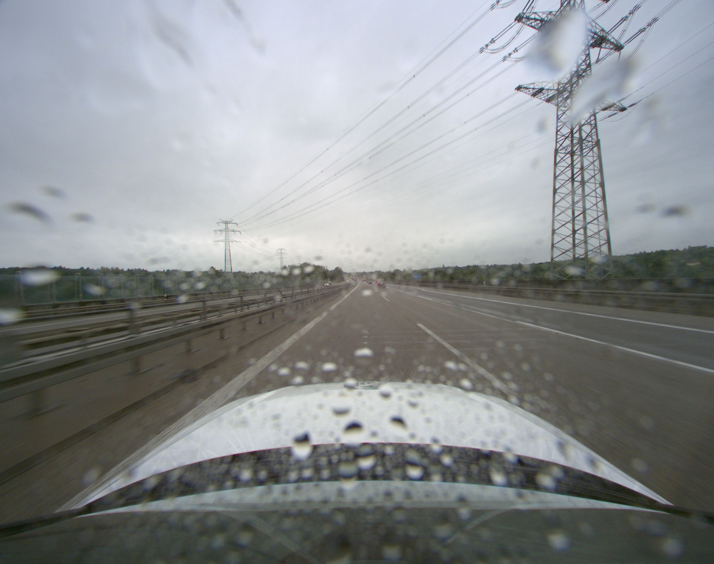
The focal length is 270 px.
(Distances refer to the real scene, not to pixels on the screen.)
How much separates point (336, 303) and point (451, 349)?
1414cm

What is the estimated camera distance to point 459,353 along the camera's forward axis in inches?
220

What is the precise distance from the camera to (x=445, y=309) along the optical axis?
14.1 metres

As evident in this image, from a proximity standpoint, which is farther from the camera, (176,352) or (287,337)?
(287,337)

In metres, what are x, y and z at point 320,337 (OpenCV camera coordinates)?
(-1.16, 1.57, 7.44)

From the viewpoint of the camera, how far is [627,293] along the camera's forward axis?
47.2 feet

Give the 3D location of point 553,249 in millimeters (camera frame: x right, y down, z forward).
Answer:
(36333, -5821, 50706)

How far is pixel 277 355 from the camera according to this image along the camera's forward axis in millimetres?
5778

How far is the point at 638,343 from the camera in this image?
6071mm

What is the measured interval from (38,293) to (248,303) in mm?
20757

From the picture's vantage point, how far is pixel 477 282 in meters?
36.6

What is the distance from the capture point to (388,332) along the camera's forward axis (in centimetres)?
812

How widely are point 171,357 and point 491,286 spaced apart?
30.5 metres

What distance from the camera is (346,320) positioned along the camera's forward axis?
34.9 ft

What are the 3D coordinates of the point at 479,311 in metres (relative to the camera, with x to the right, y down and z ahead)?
(5.66, 1.49, 12.90)

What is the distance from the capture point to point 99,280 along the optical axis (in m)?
25.7

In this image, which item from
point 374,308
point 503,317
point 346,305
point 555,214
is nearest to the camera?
point 503,317

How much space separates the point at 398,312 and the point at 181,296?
35.3 m

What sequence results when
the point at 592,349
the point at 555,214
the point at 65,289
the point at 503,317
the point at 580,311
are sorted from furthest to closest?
the point at 555,214 → the point at 65,289 → the point at 580,311 → the point at 503,317 → the point at 592,349

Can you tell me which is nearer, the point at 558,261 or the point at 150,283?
the point at 150,283

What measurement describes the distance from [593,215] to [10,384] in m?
62.2

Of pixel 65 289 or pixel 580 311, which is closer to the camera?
pixel 580 311

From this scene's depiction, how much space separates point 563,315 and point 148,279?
39443 millimetres
